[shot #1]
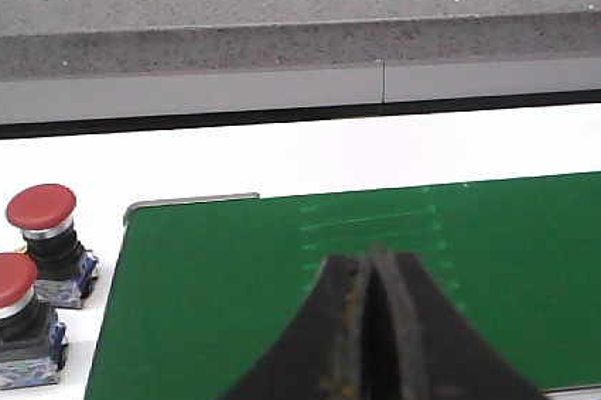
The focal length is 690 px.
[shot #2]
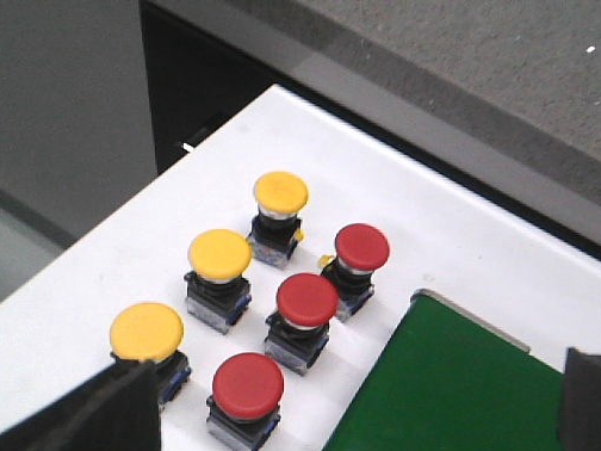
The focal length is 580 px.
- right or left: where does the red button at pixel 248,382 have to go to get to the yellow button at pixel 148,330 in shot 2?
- Left
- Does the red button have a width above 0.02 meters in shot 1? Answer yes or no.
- Yes
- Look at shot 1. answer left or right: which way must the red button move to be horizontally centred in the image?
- Right
